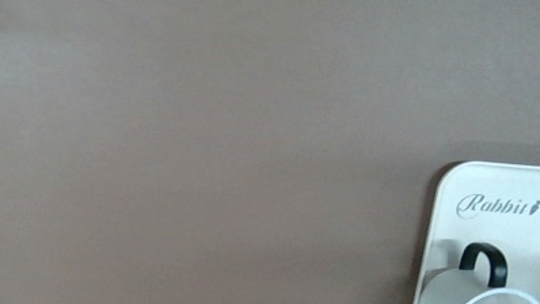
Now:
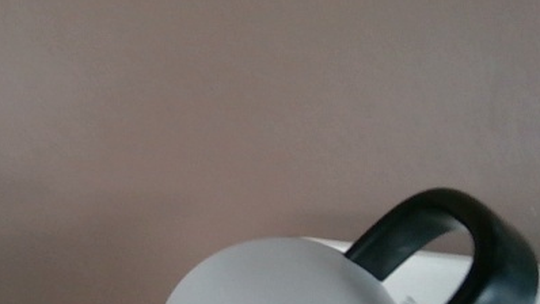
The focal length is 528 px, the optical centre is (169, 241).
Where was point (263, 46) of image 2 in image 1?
[436, 34]
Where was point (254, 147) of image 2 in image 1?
[426, 105]
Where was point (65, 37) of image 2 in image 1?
[294, 32]
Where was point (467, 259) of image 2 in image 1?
out of view
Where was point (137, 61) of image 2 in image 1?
[346, 48]
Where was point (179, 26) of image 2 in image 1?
[377, 21]
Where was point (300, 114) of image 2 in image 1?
[459, 81]
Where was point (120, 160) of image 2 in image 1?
[330, 119]
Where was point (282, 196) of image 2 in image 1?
[445, 139]
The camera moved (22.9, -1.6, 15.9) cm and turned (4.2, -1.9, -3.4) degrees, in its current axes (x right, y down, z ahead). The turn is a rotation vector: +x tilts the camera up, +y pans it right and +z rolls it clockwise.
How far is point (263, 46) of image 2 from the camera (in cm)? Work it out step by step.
Same point in image 1: (436, 34)
Lens distortion: small
With the camera's turn undone = (436, 34) rotated by (-4.2, 1.9, 3.4) degrees = (462, 91)
Parallax in x = 462 - 263 = 199 px
Pixels from centre = 462 - 169 = 293 px
Depth = (focal length * move right - pixels from centre * move ahead) / parallax = (528 * 22.9 - 293 * 15.9) / 199 = (12091.2 - 4658.7) / 199 = 7432.5 / 199 = 37.3 cm
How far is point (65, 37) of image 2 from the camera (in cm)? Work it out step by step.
Same point in image 1: (294, 32)
Lens distortion: small
With the camera's turn undone = (294, 32) rotated by (-4.2, 1.9, 3.4) degrees = (320, 82)
Parallax in x = 320 - 65 = 255 px
Pixels from centre = 320 - 169 = 151 px
Depth = (focal length * move right - pixels from centre * move ahead) / parallax = (528 * 22.9 - 151 * 15.9) / 255 = (12091.2 - 2400.9) / 255 = 9690.3 / 255 = 38.0 cm
